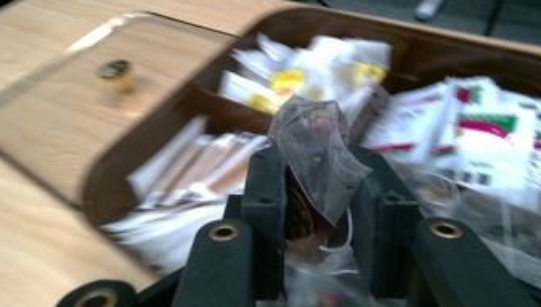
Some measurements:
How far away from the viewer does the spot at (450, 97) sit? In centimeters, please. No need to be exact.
24 centimeters
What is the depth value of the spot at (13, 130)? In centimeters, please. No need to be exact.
36 centimeters
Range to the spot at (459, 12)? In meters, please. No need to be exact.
1.47 meters
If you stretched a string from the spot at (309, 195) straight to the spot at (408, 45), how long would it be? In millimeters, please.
241 millimeters
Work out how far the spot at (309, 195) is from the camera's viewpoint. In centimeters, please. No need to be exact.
9 centimeters
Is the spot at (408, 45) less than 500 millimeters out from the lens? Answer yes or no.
Yes
